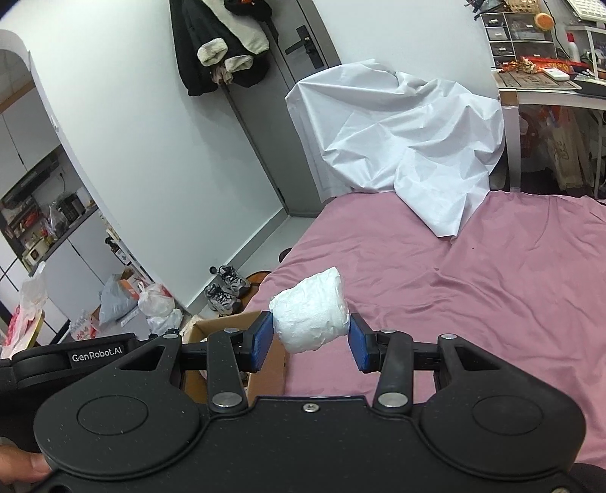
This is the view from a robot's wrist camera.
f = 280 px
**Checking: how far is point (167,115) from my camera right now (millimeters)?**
Somewhere near 1188 mm.

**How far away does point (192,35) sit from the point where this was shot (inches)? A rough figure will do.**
I'd say 35 in.

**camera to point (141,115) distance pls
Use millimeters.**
It's roughly 1084 mm from the lens.

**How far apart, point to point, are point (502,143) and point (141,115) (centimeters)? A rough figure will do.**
Best guess: 145 cm.

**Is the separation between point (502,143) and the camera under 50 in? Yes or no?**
Yes

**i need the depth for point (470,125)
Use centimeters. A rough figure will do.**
Estimated at 57 cm.

